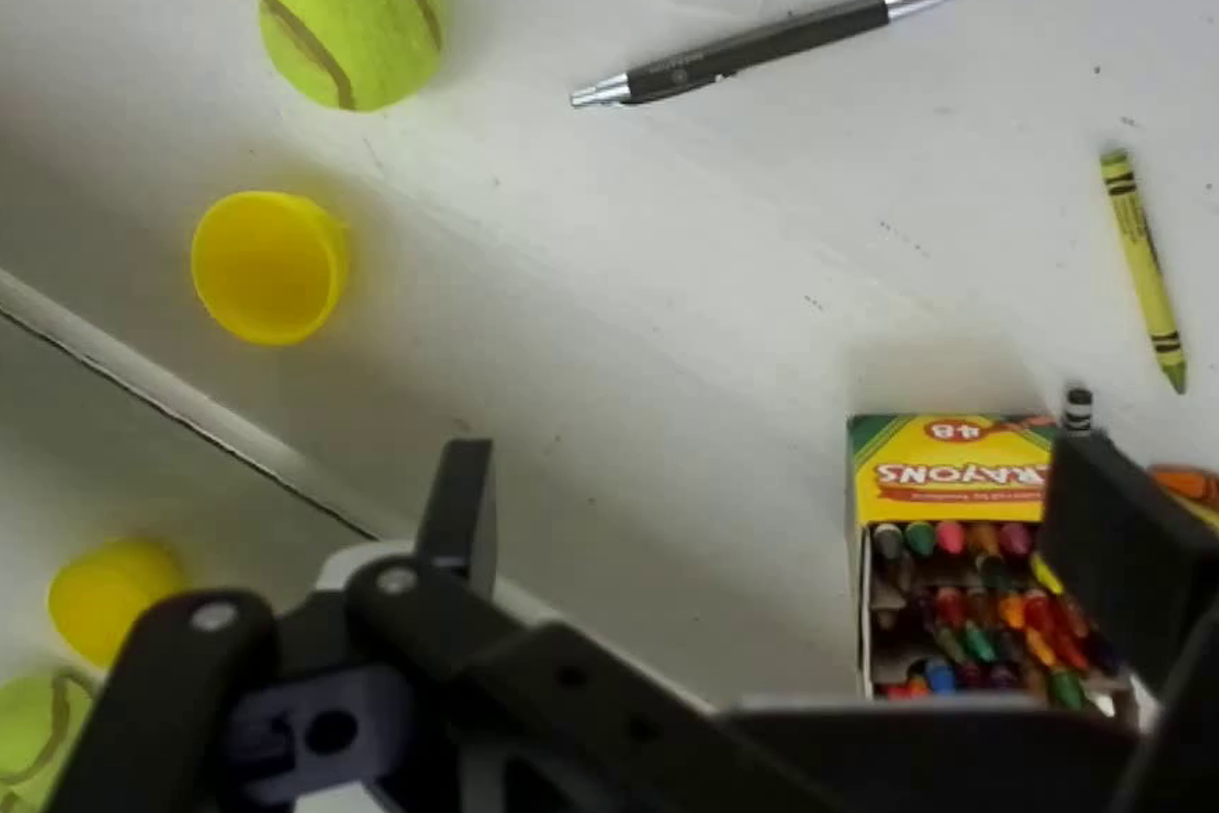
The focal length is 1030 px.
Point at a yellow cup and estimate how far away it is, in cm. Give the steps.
Position in the image: (266, 257)
Edges: (260, 344), (277, 192)
Size in pixels = √((277 − 260)² + (344 − 192)²) = 153 px
Physical size ≈ 6.0 cm
Depth = focal length × physical size ÷ size in pixels = 1030 × 6.0 ÷ 153 = 40.4 cm
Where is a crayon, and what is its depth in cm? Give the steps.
Position in the image: (1118, 173)
Edges: (1111, 150), (1181, 393)
Size in pixels = √((1181 − 1111)² + (393 − 150)²) = 253 px
Physical size ≈ 9.0 cm
Depth = focal length × physical size ÷ size in pixels = 1030 × 9.0 ÷ 253 = 36.6 cm
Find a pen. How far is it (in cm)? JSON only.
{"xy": [827, 25], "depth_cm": 34.5}
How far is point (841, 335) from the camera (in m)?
0.383
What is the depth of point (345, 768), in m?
0.114
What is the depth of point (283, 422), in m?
0.447
